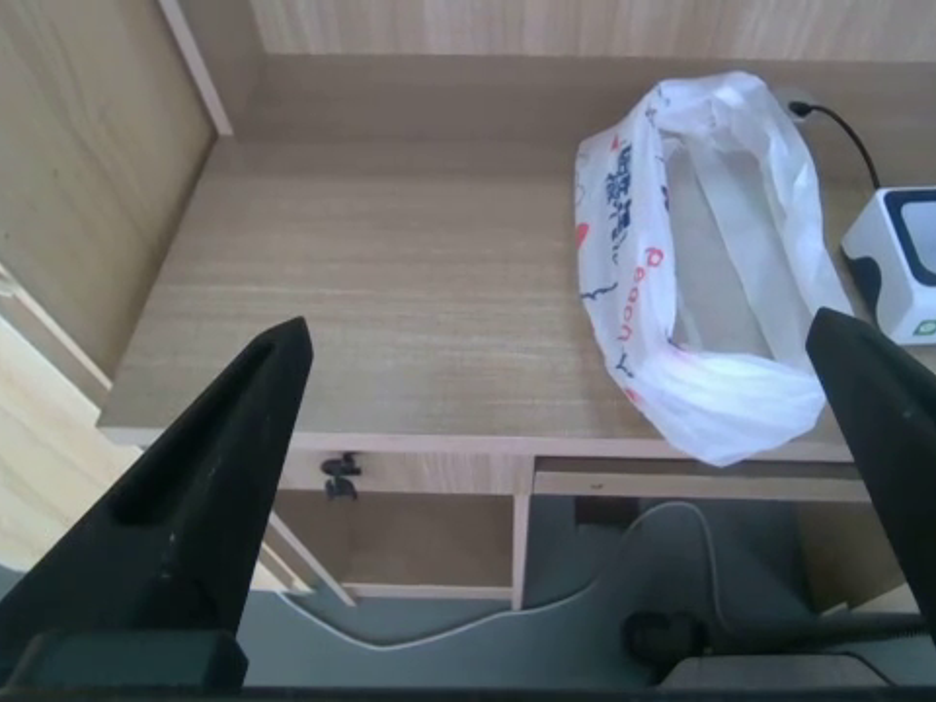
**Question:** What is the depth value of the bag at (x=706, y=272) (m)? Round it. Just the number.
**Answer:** 0.52

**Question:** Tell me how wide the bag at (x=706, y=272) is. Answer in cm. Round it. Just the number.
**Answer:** 18

